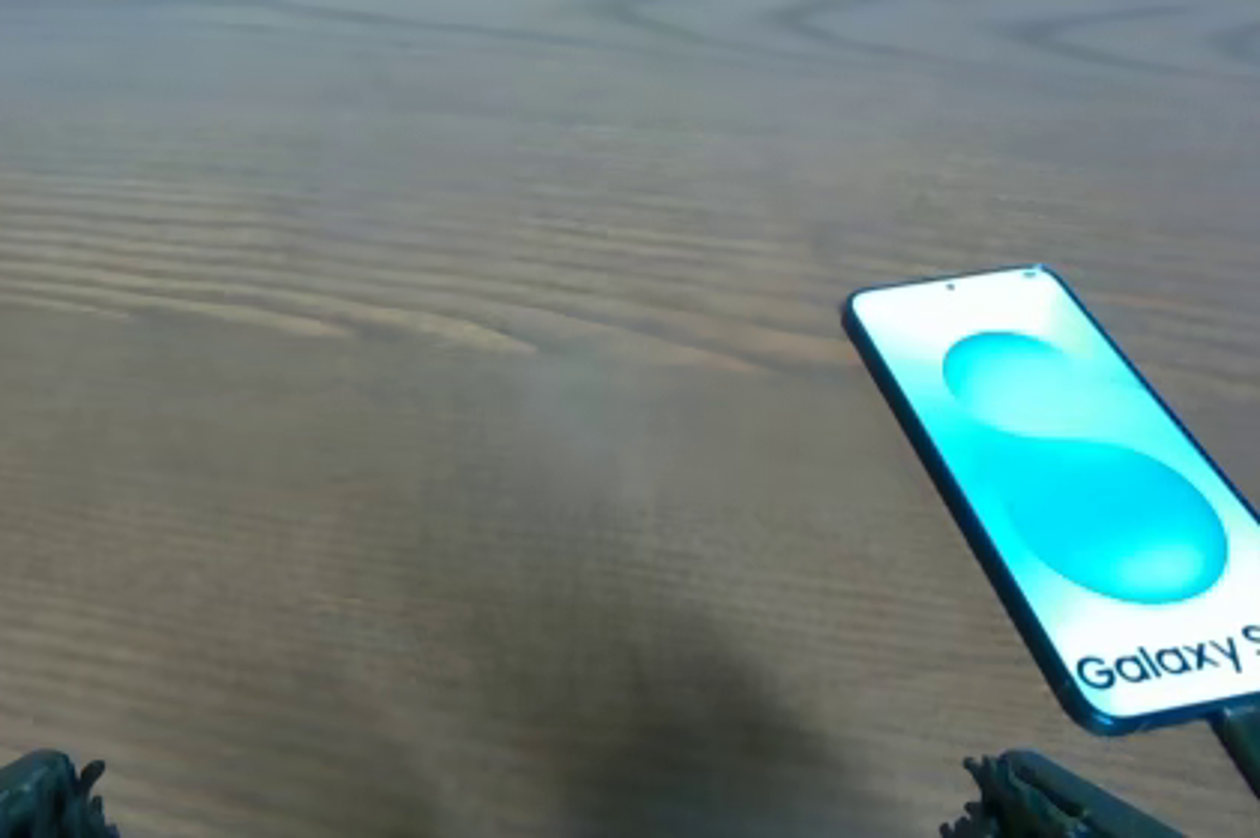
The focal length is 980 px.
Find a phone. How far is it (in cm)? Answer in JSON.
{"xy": [1180, 627], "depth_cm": 23.6}
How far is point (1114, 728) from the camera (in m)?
0.22
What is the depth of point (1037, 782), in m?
0.09
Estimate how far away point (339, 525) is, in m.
0.27
